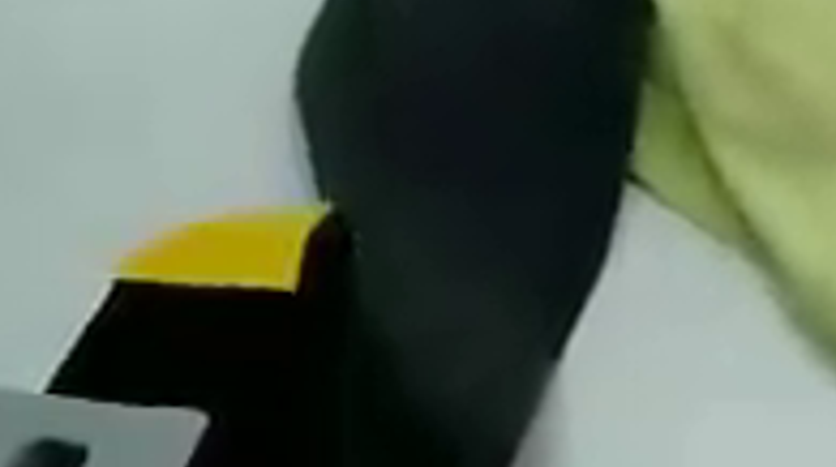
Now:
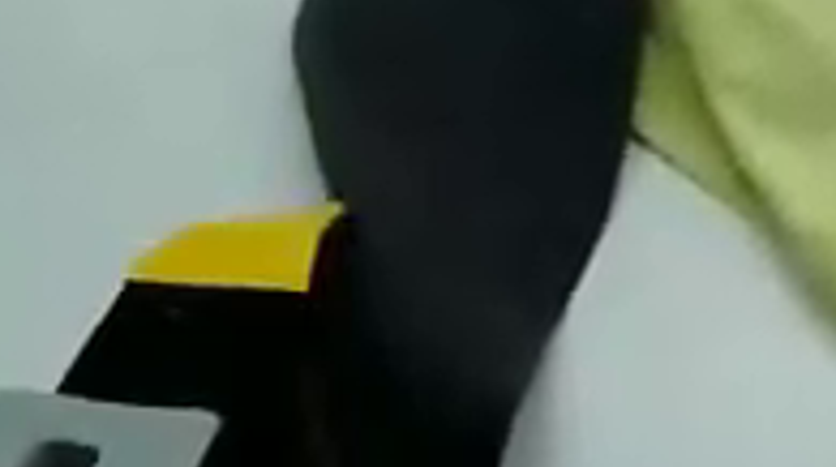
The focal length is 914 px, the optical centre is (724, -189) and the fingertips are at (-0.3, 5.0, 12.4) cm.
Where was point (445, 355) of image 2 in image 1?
[443, 383]
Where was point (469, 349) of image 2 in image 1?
[468, 378]
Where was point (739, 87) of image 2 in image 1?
[735, 132]
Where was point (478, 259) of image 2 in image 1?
[477, 291]
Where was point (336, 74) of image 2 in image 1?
[338, 115]
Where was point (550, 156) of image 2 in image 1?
[548, 195]
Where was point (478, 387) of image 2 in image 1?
[478, 418]
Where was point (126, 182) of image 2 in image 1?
[123, 213]
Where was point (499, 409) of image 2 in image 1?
[500, 440]
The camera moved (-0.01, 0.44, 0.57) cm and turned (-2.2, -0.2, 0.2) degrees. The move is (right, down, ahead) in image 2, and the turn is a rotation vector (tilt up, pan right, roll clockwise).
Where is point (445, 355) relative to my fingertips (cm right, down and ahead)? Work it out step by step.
Same point in image 1: (443, 383)
Lens distortion: too large to triangulate
Depth by eye ≈ 14.9 cm
Right of the camera ≈ -5.5 cm
Down from the camera ≈ 10.6 cm
From the fingertips = (right, down, depth) − fingertips = (-5.5, 10.6, 14.9) − (-0.3, 5.0, 12.4) = (-5.2, 5.6, 2.5) cm
Between the fingers? no
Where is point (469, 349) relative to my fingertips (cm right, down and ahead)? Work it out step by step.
Same point in image 1: (468, 378)
Lens distortion: too large to triangulate
Depth by eye ≈ 15.3 cm
Right of the camera ≈ -5.1 cm
Down from the camera ≈ 10.7 cm
From the fingertips = (right, down, depth) − fingertips = (-5.1, 10.7, 15.3) − (-0.3, 5.0, 12.4) = (-4.8, 5.7, 2.9) cm
Between the fingers? no
